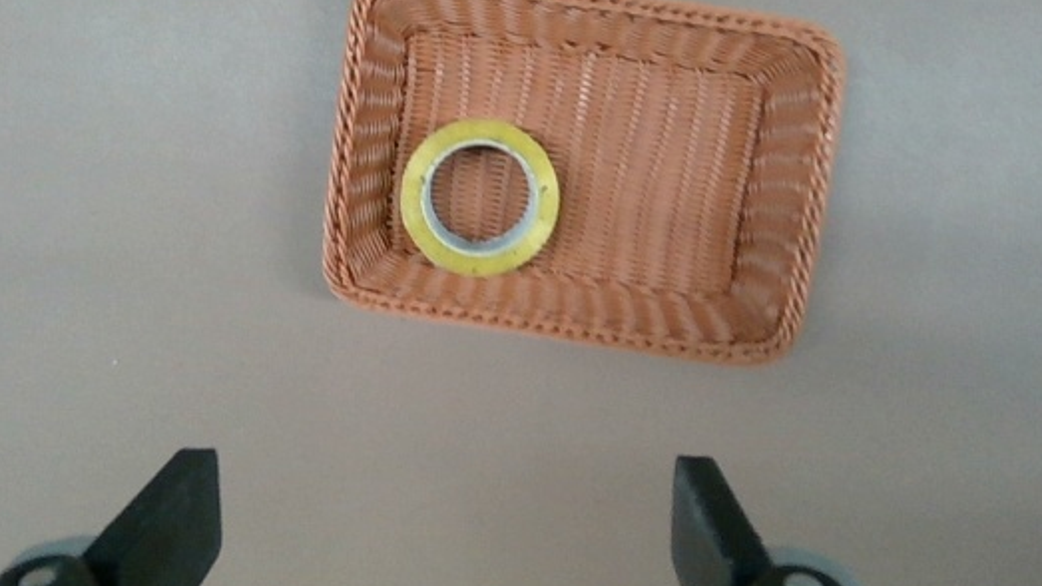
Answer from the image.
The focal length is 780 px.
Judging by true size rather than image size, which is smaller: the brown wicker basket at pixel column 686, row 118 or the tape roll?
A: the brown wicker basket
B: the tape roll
B
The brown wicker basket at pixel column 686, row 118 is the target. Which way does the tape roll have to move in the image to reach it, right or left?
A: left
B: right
B
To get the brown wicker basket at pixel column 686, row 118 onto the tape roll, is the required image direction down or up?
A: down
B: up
A
